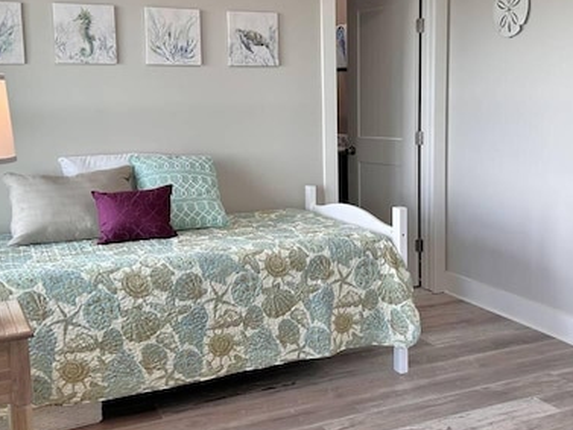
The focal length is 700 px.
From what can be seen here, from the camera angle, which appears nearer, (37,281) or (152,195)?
(37,281)

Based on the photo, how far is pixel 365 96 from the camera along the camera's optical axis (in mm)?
5115

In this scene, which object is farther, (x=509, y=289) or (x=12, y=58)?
(x=509, y=289)

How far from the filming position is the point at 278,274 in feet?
10.4

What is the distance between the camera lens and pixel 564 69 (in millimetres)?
3620

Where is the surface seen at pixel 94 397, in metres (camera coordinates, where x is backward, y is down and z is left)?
(-2.91, 0.74, 0.77)

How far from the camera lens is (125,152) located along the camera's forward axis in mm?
3816

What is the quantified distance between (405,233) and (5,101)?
6.71ft

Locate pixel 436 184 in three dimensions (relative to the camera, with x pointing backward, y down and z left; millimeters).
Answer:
(-4613, -202, -998)

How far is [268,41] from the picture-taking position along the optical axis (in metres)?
4.05

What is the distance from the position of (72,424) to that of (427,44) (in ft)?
10.1

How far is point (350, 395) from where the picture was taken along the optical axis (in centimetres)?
323

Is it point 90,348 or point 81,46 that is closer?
point 90,348

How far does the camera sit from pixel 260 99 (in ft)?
13.5

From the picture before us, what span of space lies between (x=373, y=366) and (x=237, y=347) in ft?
2.61

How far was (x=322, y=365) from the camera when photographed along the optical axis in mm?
3592

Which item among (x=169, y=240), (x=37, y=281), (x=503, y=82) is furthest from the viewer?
(x=503, y=82)

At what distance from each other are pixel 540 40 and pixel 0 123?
9.62 feet

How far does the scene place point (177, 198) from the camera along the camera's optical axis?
3601 millimetres

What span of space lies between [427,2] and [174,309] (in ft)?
8.80

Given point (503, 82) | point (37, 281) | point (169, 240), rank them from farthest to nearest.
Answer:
point (503, 82) > point (169, 240) > point (37, 281)

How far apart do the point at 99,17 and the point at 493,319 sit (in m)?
2.82

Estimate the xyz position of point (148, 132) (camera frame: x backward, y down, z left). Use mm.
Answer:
(-3860, -452, 756)
